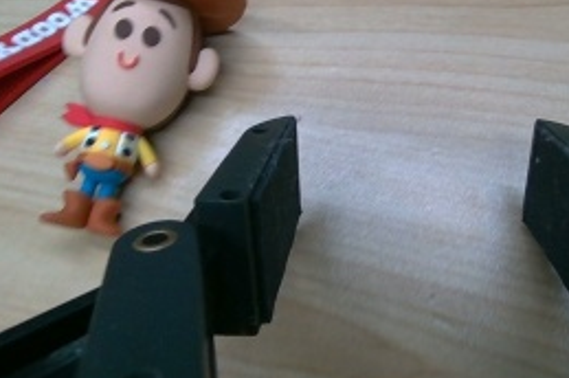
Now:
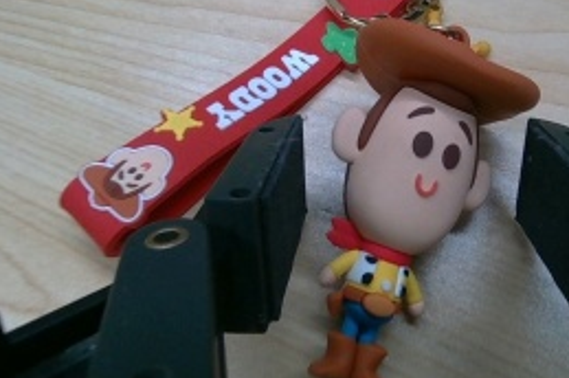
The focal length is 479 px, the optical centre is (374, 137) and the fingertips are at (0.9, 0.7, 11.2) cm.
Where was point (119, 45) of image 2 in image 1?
out of view
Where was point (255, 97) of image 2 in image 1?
[36, 36]
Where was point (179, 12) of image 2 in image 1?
out of view
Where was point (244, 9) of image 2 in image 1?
out of view
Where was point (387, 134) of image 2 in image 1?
[99, 28]
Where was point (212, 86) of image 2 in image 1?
[1, 34]
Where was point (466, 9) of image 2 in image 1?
out of view
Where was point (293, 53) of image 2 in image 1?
[76, 0]
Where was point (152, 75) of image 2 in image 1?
out of view
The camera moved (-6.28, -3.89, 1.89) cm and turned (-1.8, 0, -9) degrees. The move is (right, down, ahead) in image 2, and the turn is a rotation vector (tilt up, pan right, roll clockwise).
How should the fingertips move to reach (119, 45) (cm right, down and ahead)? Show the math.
Match in image 1: out of view, so can't triangulate
Depth ≈ 13.2 cm
Right of the camera = (x − centre x) × depth / focal length = (119 − 374) × 13.2 / 479 = -7.0 cm
Down from the camera = (y − centre y) × depth / focal length = (45 − 137) × 13.2 / 479 = -2.5 cm
Offset = (right, down, depth) − fingertips = (-7.0, -2.5, 13.2) − (0.9, 0.7, 11.2) = (-7.9, -3.2, 2.0) cm
If I closed now, would that point be between the fingertips? no
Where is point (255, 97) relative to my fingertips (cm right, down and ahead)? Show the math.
Match in image 1: (36, 36)
Lens distortion: small
Corrected for the turn = (36, 36) rotated by (1.8, 0, 9) degrees = (54, -32)
Disparity in x = 54 − 255 = -201 px
Pixels from centre = 54 − 374 = -320 px
Depth = (focal length × move right − pixels from centre × move ahead) / disparity = (479 × (-6.28) − (-320) × 1.89) / (-201) = (-3008.12 − (-604.8)) / (-201) = -2403.32 / (-201) = 12.0 cm
Right of the camera = (x − centre x) × depth / focal length = (255 − 374) × 12.0 / 479 = -3.0 cm
Down from the camera = (y − centre y) × depth / focal length = (97 − 137) × 12.0 / 479 = -1.0 cm
Offset = (right, down, depth) − fingertips = (-3.0, -1.0, 12.0) − (0.9, 0.7, 11.2) = (-3.9, -1.7, 0.8) cm
If I closed now, would that point be between the fingertips? maybe
